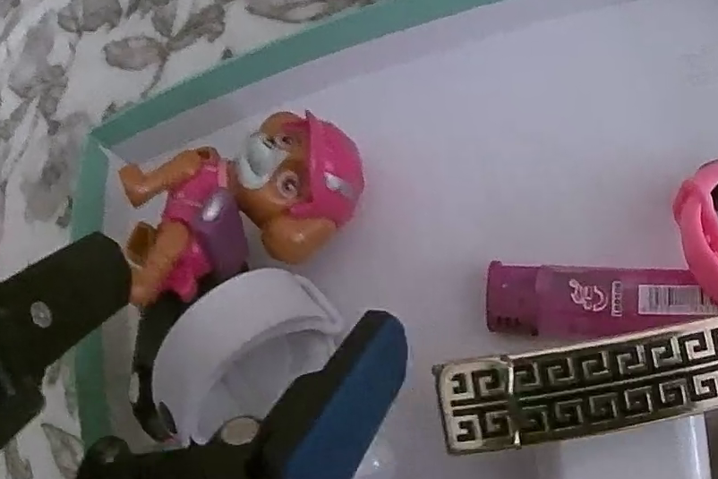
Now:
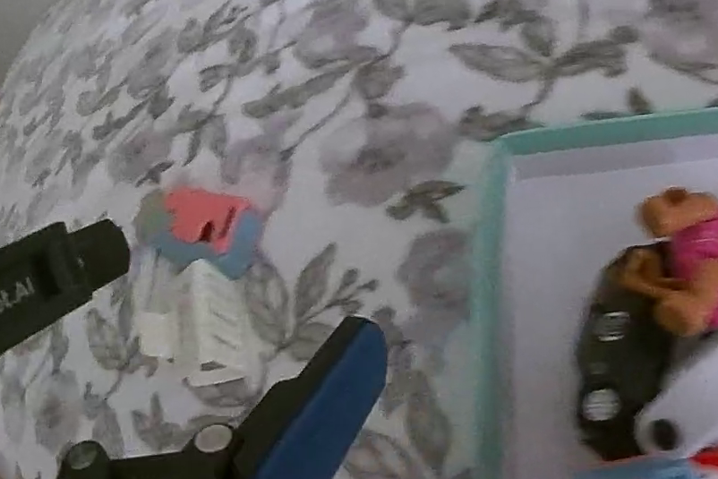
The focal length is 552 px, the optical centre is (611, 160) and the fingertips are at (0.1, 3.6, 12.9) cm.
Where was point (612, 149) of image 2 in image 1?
[183, 118]
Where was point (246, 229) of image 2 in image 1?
out of view
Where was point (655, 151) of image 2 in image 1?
[220, 111]
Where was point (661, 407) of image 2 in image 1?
[155, 392]
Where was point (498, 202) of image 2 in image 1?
[95, 196]
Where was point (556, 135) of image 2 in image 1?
[133, 116]
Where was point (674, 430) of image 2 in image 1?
[170, 414]
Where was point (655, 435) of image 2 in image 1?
[166, 420]
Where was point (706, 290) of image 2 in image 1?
[154, 259]
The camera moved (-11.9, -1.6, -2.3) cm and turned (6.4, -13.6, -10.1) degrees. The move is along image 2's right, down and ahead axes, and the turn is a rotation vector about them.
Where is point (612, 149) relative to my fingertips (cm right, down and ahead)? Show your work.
Same point in image 1: (183, 118)
Lens distortion: too large to triangulate
Depth ≈ 22.2 cm
Right of the camera = (x − centre x) × depth ÷ focal length = (612 − 611) × 22.2 ÷ 552 = 0.0 cm
Down from the camera = (y − centre y) × depth ÷ focal length = (149 − 160) × 22.2 ÷ 552 = -0.4 cm
Offset = (right, down, depth) − fingertips = (0.0, -0.4, 22.2) − (0.1, 3.6, 12.9) = (-0.1, -4.0, 9.3) cm
Between the fingers? no
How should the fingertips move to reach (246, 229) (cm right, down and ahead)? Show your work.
Same point in image 1: out of view, so can't triangulate
Depth ≈ 22.5 cm
Right of the camera ≈ -17.8 cm
Down from the camera ≈ 3.4 cm
Offset = (right, down, depth) − fingertips = (-17.8, 3.4, 22.5) − (0.1, 3.6, 12.9) = (-17.9, -0.2, 9.6) cm
Between the fingers? no
